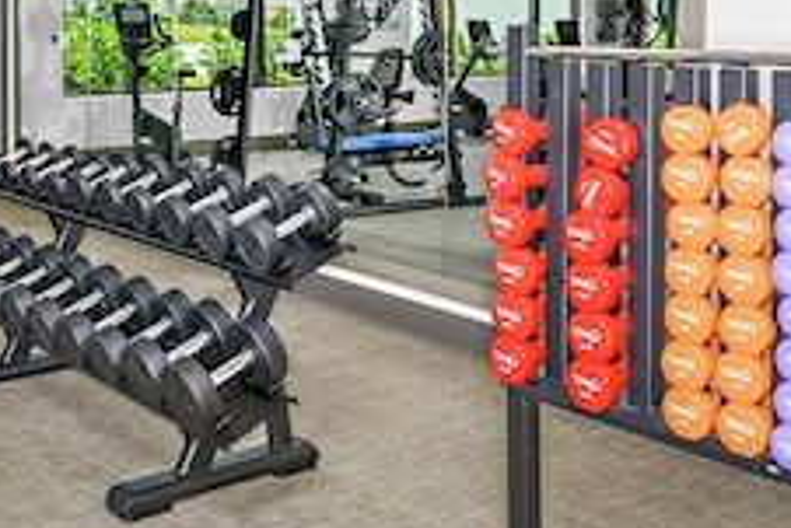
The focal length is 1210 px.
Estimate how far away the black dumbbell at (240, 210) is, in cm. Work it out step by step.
Opposite edges: (191, 239), (294, 191)
Actual size: about 29.8 cm
Apparent size = sqrt((294 - 191)^2 + (239 - 191)^2) = 114 px
Distance from the camera = focal length * actual size / apparent size = 1210 * 29.8 / 114 = 316.3 cm
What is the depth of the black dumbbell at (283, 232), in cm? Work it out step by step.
Opposite edges: (233, 231), (341, 231)
Actual size: about 27.6 cm
Apparent size = 341 - 233 = 108 px
Distance from the camera = focal length * actual size / apparent size = 1210 * 27.6 / 108 = 309.2 cm
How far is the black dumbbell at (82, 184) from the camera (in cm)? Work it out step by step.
Opposite edges: (44, 168), (131, 168)
Actual size: about 28.2 cm
Apparent size = 131 - 44 = 87 px
Distance from the camera = focal length * actual size / apparent size = 1210 * 28.2 / 87 = 392.2 cm
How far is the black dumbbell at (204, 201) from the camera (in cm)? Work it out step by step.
Opposite edges: (231, 169), (164, 244)
Actual size: about 28.5 cm
Apparent size = sqrt((231 - 164)^2 + (244 - 169)^2) = 101 px
Distance from the camera = focal length * actual size / apparent size = 1210 * 28.5 / 101 = 341.4 cm
